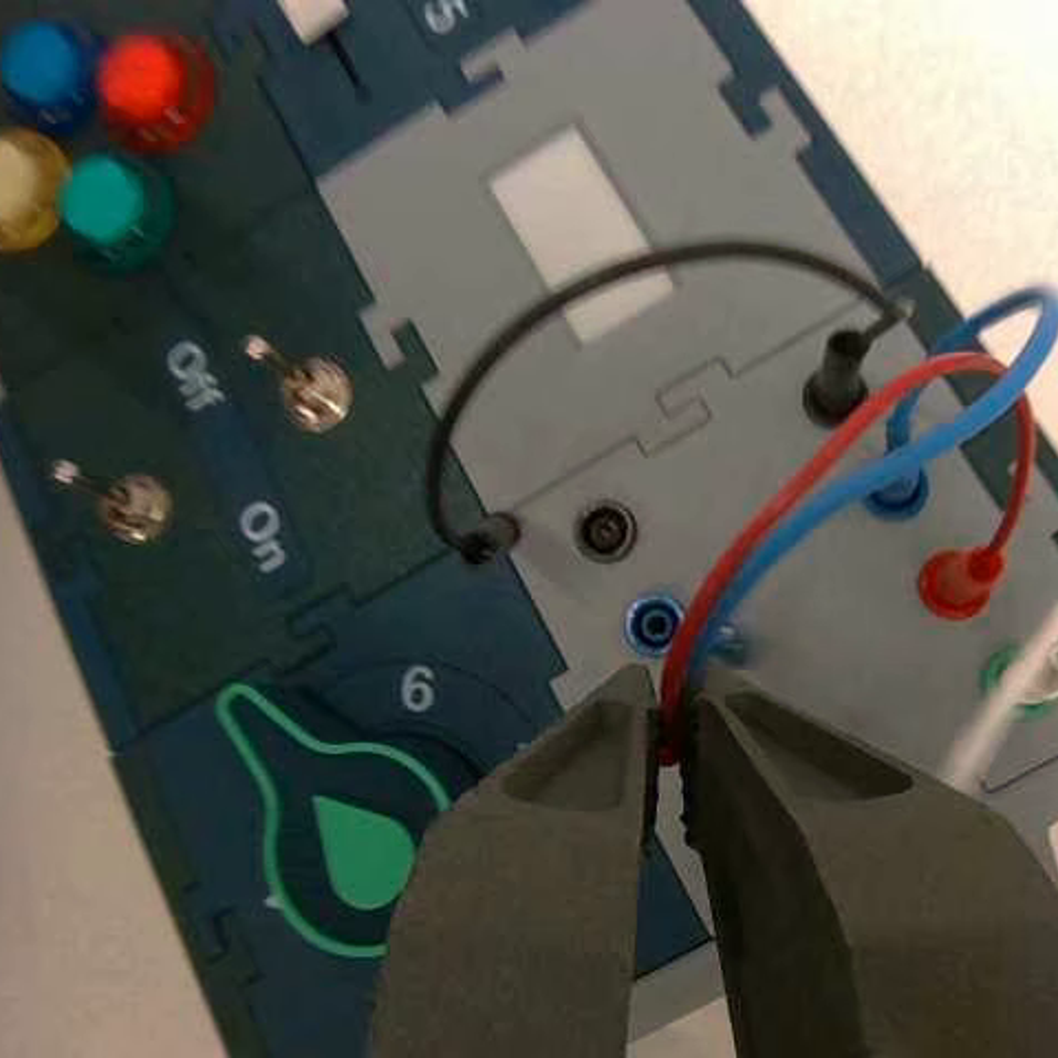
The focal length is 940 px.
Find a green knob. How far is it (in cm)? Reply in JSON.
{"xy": [113, 206], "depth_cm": 22.9}
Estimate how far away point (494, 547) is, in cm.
16.4
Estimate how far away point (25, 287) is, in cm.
24.2
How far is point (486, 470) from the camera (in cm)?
20.7
